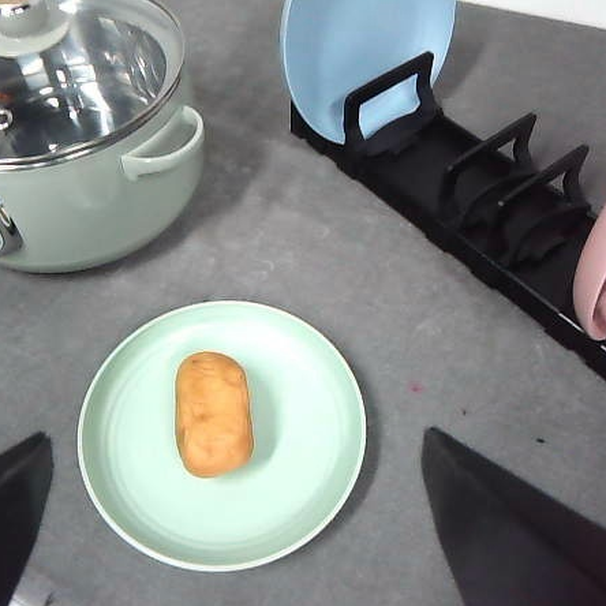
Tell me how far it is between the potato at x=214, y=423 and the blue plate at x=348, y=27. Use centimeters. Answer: Around 38.4 cm.
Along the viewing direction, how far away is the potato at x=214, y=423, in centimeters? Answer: Estimated at 39.8 cm.
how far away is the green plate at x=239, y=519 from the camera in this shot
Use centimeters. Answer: It's roughly 40.9 cm from the lens.
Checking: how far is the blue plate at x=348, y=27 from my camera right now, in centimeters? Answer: 56.3 cm or so.
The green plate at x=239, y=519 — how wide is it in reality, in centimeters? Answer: Somewhere near 19.9 cm.
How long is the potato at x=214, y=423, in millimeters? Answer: Estimated 84 mm.
